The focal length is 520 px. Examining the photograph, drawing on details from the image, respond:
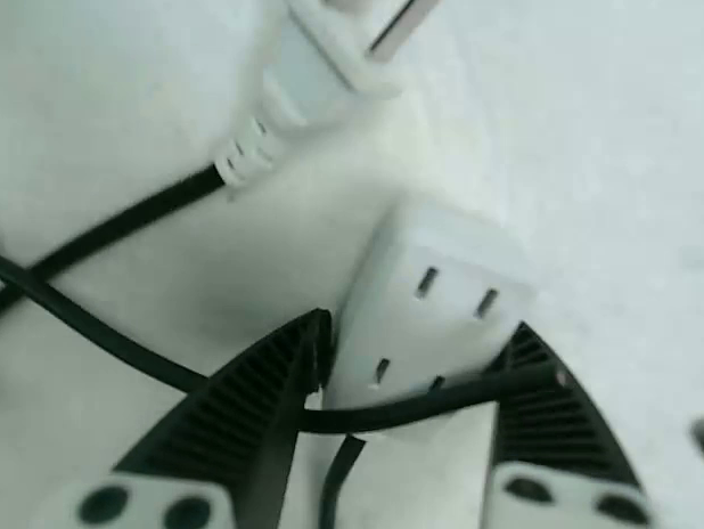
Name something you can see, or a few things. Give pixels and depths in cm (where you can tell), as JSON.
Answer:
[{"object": "loose white two-prong plug", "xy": [313, 65], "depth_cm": 10.5}, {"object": "white outlet block", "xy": [435, 306], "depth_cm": 11.5}, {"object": "black cable", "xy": [123, 348]}]

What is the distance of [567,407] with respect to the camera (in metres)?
0.097

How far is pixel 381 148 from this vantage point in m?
0.119

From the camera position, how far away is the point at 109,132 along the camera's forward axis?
0.122 metres

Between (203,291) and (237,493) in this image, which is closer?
(237,493)

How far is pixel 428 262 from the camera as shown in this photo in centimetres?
11.1

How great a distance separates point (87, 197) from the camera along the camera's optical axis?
5.09 inches

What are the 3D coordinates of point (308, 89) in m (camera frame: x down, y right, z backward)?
(-0.036, -0.009, -0.107)

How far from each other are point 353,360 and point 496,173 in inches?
2.15

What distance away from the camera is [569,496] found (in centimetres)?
7.4

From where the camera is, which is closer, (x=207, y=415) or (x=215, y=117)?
(x=207, y=415)

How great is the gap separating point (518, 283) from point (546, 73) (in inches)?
1.76

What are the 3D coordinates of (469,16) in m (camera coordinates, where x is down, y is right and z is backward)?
(-0.050, 0.024, -0.105)

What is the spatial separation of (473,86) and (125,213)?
8.8cm

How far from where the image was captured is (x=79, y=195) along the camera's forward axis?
5.09 inches

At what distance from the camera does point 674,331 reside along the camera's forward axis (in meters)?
0.133

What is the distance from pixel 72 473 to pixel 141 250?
0.091 meters

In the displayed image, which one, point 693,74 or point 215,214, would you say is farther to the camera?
point 215,214
